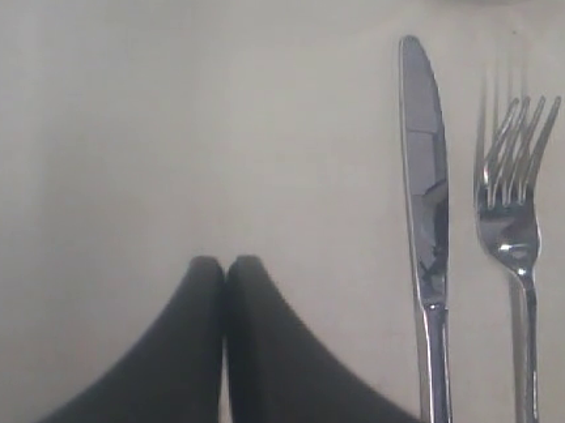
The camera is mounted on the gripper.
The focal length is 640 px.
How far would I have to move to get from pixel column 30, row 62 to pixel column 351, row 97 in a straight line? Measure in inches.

I get 4.5 in.

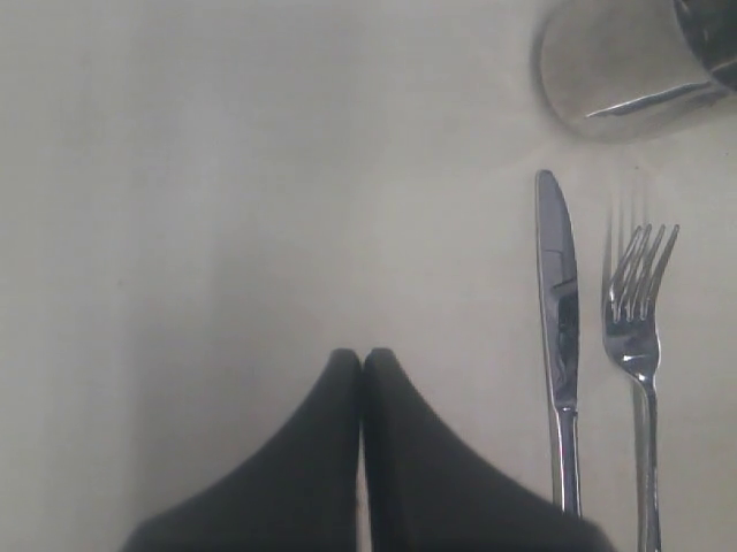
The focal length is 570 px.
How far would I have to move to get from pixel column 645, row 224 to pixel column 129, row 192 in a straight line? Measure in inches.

I get 8.6 in.

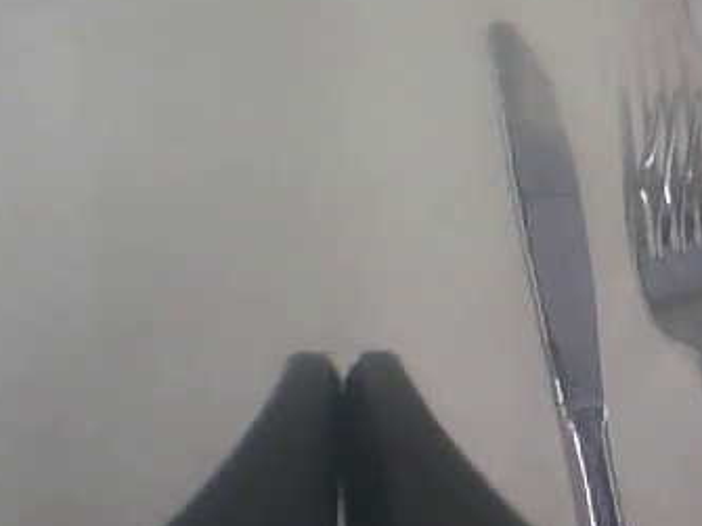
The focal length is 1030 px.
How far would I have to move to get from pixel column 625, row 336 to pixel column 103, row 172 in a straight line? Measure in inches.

I get 5.3 in.

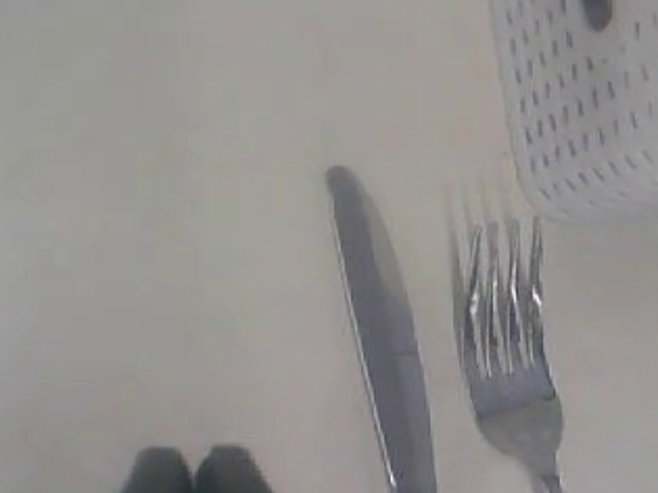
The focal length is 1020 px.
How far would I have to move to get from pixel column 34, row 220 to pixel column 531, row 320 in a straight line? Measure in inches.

I get 5.6 in.

